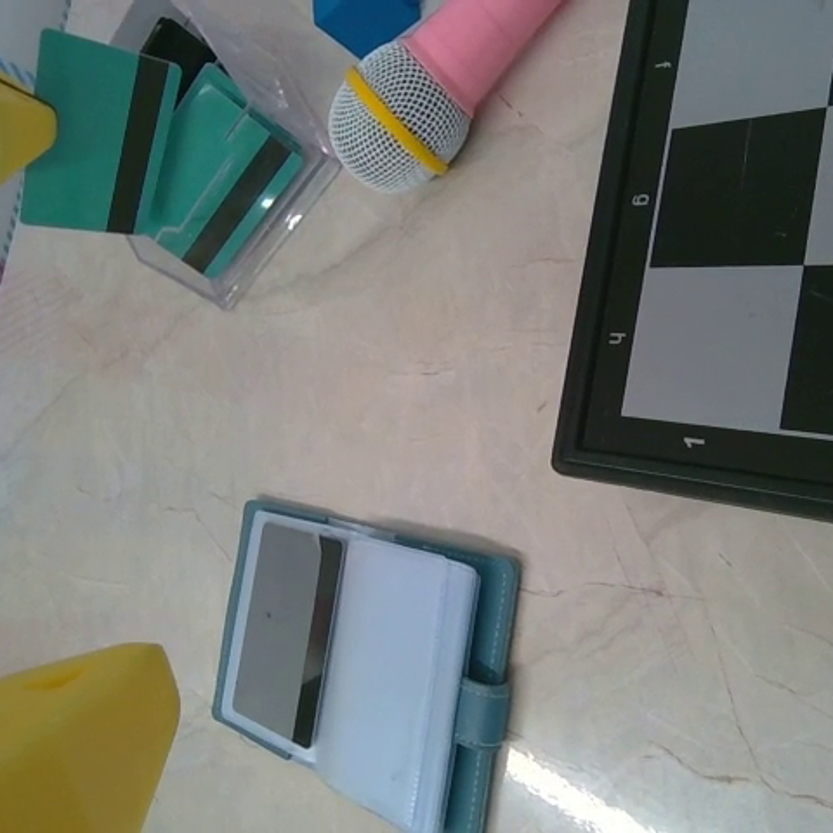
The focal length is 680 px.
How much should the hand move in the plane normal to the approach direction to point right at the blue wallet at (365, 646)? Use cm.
left 5.5 cm / down 12.2 cm
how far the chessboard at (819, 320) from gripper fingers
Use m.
0.112 m
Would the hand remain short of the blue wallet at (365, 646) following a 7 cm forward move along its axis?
yes
